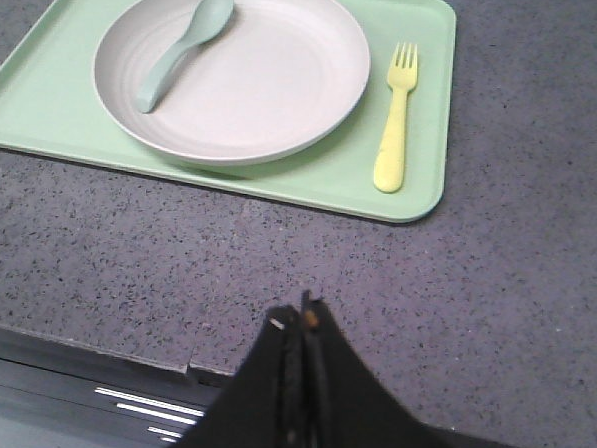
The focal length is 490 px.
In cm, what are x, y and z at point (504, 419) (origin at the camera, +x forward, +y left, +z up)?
(28.9, -11.7, -11.1)

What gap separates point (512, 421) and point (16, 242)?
1.102 feet

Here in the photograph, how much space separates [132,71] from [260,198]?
6.47 inches

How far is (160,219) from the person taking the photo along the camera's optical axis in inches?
13.83

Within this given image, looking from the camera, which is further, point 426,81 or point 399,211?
point 426,81

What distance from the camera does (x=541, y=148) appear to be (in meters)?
0.390

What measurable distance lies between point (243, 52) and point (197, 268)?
20.9 cm

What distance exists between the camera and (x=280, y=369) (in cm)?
8.5

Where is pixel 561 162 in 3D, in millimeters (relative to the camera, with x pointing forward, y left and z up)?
(383, -202, 47)

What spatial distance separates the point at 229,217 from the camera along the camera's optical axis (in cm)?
35.3

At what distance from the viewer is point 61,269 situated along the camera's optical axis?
331 mm

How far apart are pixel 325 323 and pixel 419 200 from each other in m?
0.272

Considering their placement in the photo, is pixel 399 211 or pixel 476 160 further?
pixel 476 160

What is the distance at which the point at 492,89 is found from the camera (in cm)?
42.3

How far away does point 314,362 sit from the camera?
0.288 ft

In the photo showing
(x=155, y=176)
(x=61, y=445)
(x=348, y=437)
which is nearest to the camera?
(x=348, y=437)

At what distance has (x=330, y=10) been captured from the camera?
43.4cm

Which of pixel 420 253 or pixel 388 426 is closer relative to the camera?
pixel 388 426

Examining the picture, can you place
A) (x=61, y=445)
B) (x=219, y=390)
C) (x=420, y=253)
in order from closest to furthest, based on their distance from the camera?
1. (x=219, y=390)
2. (x=420, y=253)
3. (x=61, y=445)

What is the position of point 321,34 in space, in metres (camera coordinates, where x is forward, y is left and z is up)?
(0.444, -0.021, 0.172)

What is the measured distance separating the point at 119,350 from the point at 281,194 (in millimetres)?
146

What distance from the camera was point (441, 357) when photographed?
30.6cm

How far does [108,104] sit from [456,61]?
0.298 meters
